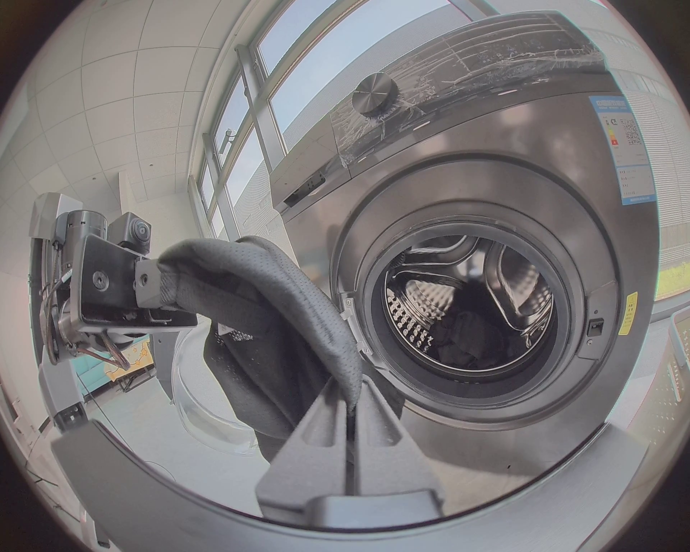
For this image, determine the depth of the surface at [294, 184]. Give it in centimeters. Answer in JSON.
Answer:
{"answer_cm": 30.8}
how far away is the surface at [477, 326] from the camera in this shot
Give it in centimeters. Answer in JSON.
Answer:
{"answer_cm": 33.9}
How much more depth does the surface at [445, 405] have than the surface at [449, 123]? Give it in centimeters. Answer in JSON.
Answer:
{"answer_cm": 14.2}
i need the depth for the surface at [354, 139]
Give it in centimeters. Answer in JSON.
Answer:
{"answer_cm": 20.7}
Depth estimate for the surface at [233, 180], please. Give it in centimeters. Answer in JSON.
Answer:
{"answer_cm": 196.2}
